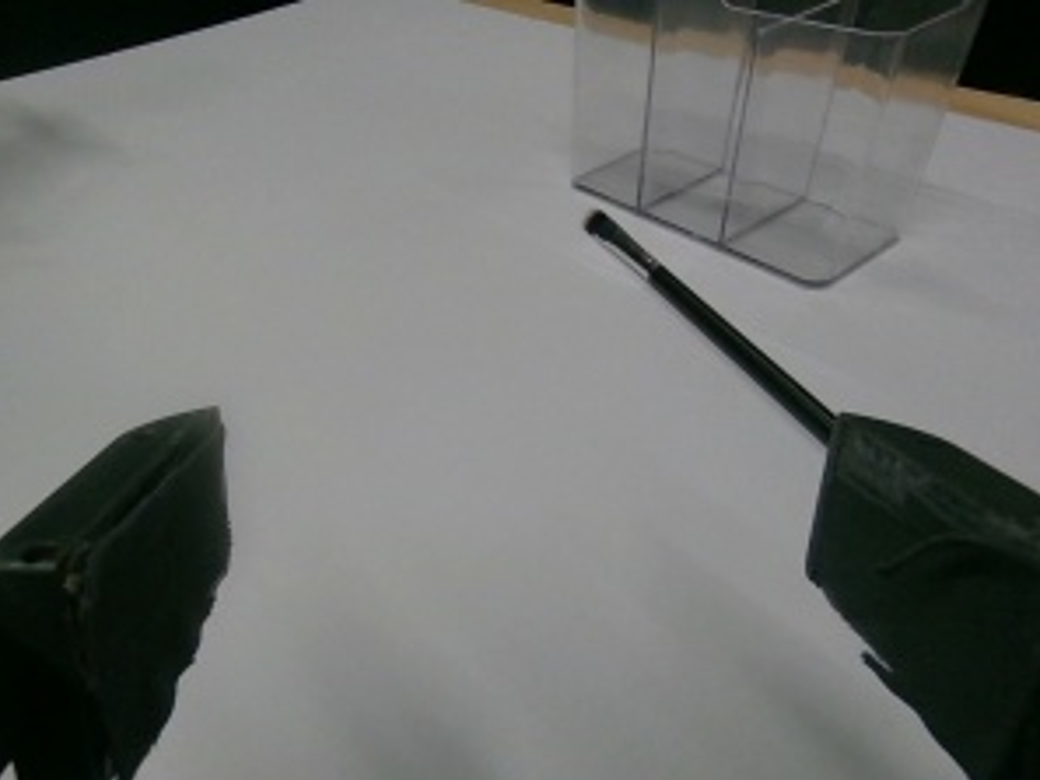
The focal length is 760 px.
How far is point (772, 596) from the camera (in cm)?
17.9
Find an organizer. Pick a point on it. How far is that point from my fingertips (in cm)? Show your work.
Where the fingertips would meet: at (503, 463), depth ~ 11.2 cm
Organizer: at (761, 106), depth ~ 25.6 cm
Forward = object depth - fingertip depth = 25.6 - 11.2 = 14.4 cm
Right of the fingertips ~ 9.9 cm
Down from the fingertips ~ -11.2 cm
Straight-line distance = sqrt(forward**2 + right**2 + down**2) = sqrt(14.4**2 + 9.9**2 + (-11.2)**2) = 20.8 cm
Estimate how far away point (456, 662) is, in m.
0.173
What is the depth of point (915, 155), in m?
0.262
